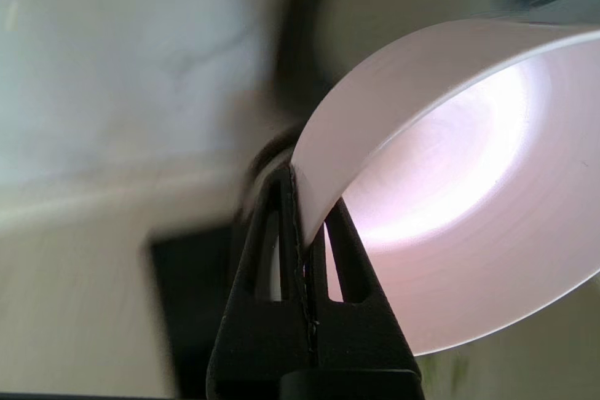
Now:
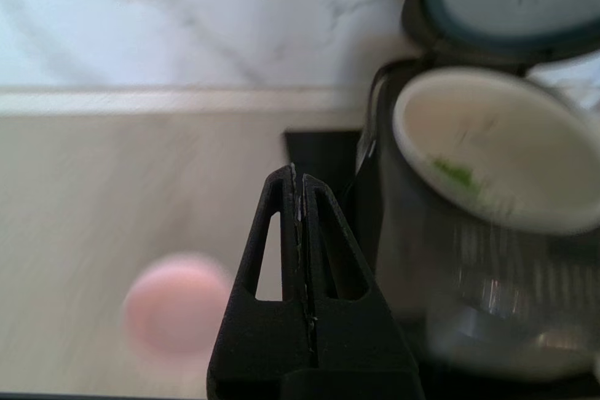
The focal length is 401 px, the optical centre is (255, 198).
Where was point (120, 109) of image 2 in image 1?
out of view
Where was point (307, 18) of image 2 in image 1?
[144, 78]
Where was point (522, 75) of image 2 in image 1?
hidden
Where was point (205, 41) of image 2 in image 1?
out of view
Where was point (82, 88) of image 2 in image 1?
out of view
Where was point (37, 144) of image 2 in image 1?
out of view
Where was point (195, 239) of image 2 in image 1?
out of view
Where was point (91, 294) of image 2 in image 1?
out of view
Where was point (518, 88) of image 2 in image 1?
hidden
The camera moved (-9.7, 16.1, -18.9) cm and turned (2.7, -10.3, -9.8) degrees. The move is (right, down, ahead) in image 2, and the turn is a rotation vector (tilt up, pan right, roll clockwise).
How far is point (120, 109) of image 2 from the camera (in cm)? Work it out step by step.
In image 1: out of view, so can't triangulate
Depth ~ 67.2 cm
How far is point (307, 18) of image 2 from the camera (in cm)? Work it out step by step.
In image 1: (144, 78)
Lens distortion: small
With the camera's turn undone = (144, 78) rotated by (-2.7, 10.3, 9.8) degrees = (239, 91)
Parallax in y = 91 - 18 = 73 px
Pixels from centre = 91 - 198 = -107 px
Depth = (focal length * move down - pixels from centre * move ahead) / parallax = (401 * 16.1 - (-107) * (-18.9)) / 73 = (6456.1 - 2022.3) / 73 = 4433.8 / 73 = 60.7 cm
